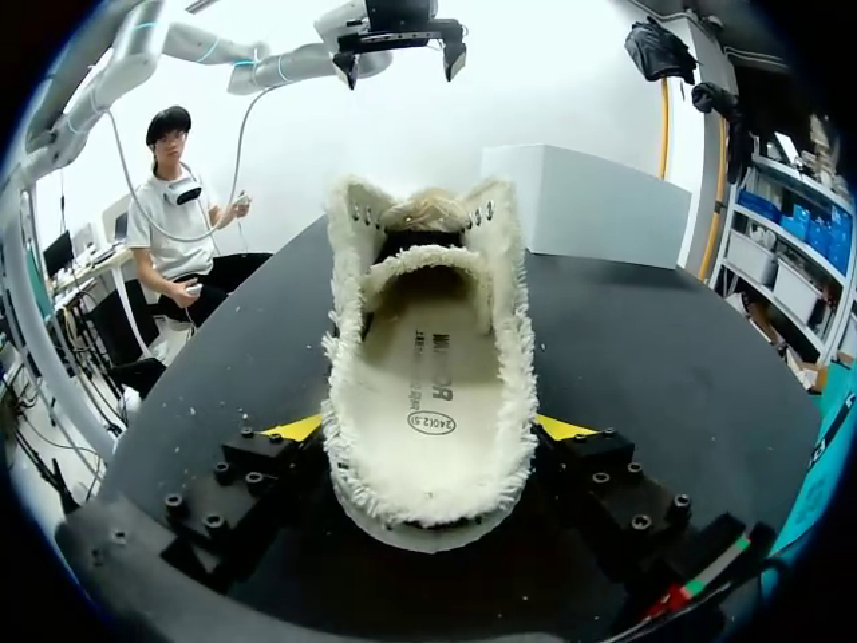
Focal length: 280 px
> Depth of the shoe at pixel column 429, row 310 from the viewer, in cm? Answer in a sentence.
The distance from the camera to the shoe at pixel column 429, row 310 is 16.6 cm.
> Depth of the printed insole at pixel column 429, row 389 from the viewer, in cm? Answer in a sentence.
The distance from the camera to the printed insole at pixel column 429, row 389 is 11.5 cm.
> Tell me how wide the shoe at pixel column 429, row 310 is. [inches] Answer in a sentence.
The shoe at pixel column 429, row 310 has a width of 2.6 in.
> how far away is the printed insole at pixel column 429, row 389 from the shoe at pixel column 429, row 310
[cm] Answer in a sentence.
The shoe at pixel column 429, row 310 and the printed insole at pixel column 429, row 389 sit about 6.1 cm from each other.
